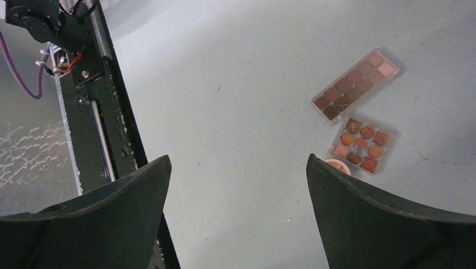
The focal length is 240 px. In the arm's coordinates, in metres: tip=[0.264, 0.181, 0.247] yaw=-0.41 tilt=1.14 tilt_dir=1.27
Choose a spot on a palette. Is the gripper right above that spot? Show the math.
Palette: pixel (354, 88)
Where the gripper would land: (271, 180)
Offset right in the image ~ 0.132 m
Offset up in the image ~ 0.137 m
Image right, in the arm's axes = (cos(yaw), sin(yaw)) = (cos(-0.41), sin(-0.41)) = (0.917, -0.399)
Image up, in the arm's axes = (-sin(yaw), cos(yaw)) = (0.399, 0.917)
Move = offset right * image right + offset up * image up = 0.132 * (0.917, -0.399) + 0.137 * (0.399, 0.917) = (0.176, 0.073) m
Target = tip + move = (0.264, 0.181) + (0.176, 0.073) = (0.440, 0.254) m
Length of the move = sqrt(0.176**2 + 0.073**2) = 0.191 m
Lined up (within 0.02 m)? 0.191 >= 0.02, so no
